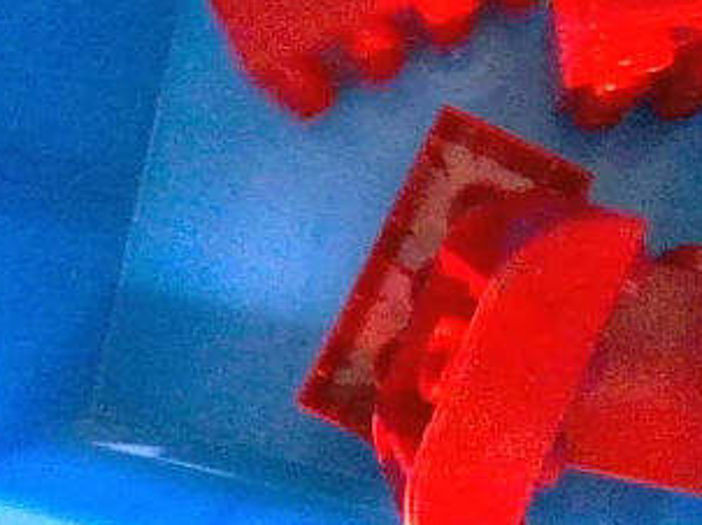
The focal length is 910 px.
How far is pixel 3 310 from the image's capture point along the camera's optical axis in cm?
15.8

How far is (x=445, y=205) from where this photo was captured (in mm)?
173

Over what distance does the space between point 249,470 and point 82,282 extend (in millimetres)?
51

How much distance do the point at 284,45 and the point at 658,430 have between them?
0.094m

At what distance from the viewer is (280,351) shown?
0.658 ft

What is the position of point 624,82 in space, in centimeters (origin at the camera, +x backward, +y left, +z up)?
(-14.7, -4.4, 2.9)

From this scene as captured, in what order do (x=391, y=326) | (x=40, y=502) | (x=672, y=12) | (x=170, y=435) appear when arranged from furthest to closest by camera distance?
(x=170, y=435), (x=391, y=326), (x=40, y=502), (x=672, y=12)

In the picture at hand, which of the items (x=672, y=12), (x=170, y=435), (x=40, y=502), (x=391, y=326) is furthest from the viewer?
(x=170, y=435)

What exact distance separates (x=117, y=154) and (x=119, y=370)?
4.8 cm

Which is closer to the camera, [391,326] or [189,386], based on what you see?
[391,326]

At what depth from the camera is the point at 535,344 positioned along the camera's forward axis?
0.131 meters

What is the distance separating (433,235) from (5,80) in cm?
7.9

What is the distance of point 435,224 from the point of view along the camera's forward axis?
0.174m

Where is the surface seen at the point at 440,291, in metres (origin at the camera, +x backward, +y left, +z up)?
(-0.146, -0.014, -0.005)

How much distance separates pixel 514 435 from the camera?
0.132 meters

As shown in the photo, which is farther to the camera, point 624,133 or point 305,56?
point 624,133

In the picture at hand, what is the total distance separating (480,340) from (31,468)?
0.282 feet

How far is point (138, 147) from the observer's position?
0.199 meters

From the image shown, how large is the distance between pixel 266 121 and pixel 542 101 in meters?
0.060

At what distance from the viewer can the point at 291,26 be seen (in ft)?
0.535

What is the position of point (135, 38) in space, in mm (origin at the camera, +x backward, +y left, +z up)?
(-188, 44, 46)

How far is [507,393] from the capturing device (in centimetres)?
13.1
